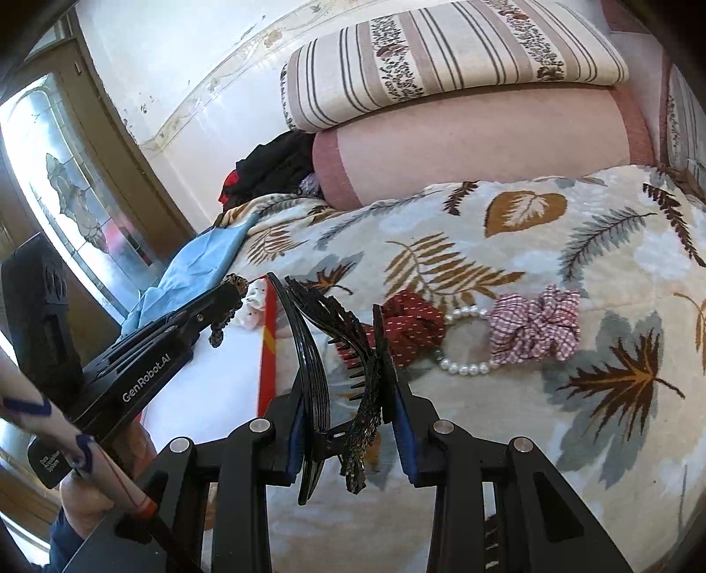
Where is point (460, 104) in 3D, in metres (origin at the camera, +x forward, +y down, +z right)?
(0.361, -0.364, 0.204)

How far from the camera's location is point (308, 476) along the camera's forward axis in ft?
0.311

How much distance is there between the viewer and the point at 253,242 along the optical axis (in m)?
0.588

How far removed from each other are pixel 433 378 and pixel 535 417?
3.64 inches

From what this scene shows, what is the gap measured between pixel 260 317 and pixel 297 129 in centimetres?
41.7

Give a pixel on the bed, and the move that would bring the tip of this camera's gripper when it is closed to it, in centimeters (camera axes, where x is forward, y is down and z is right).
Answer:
[574, 247], offset (9.6, -10.2, 25.8)

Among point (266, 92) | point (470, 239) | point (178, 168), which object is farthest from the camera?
point (178, 168)

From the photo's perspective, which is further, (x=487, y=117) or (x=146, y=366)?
(x=487, y=117)

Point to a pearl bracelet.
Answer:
[463, 366]

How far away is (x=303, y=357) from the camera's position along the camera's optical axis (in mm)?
112

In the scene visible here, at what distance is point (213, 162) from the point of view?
92.9 cm

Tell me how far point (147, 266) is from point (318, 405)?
124.3 cm

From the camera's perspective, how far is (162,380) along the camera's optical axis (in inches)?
3.91

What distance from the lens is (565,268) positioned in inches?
8.50

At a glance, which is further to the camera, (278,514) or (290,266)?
(290,266)

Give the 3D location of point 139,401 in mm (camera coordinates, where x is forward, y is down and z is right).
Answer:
(86, 42, -90)

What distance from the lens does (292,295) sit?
13.2cm

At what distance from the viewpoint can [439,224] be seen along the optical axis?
361 millimetres

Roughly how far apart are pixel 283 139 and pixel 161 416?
765 millimetres
